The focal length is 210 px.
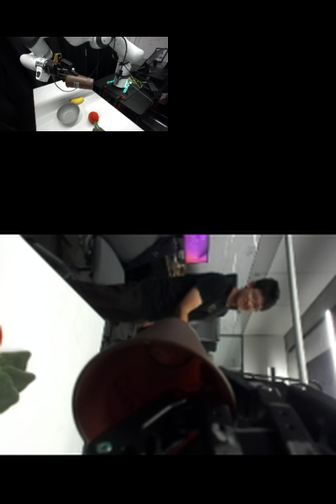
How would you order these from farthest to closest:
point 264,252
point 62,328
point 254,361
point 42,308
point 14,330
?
1. point 254,361
2. point 264,252
3. point 62,328
4. point 42,308
5. point 14,330

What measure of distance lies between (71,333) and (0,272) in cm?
22.1

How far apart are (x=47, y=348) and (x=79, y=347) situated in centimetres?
12.5

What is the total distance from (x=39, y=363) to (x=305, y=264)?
2676 mm

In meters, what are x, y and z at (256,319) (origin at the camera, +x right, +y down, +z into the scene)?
(1.379, -0.259, 3.248)

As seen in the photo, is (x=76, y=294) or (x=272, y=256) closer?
(x=76, y=294)

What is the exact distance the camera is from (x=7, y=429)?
398 millimetres

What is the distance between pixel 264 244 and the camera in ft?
7.413

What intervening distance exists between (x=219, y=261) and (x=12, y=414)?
255.4 cm

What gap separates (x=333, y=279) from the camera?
2.341 metres

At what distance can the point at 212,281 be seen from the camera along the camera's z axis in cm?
123.6

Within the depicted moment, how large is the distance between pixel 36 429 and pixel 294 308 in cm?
183.3

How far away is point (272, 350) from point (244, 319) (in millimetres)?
734

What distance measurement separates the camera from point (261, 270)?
2.540 meters

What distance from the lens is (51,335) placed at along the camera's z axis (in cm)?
51.2

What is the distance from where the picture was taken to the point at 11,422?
40.5 centimetres

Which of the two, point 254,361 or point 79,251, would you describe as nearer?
point 79,251

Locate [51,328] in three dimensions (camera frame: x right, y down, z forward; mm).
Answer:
(-271, -18, 513)

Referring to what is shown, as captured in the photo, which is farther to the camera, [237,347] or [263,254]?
[237,347]

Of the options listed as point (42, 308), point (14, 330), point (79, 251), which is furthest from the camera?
point (79, 251)

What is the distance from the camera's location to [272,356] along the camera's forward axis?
3.385 meters

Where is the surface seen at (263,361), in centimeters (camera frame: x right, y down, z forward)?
(156.7, 41.8, 337.9)

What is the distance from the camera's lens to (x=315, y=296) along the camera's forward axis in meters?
2.622
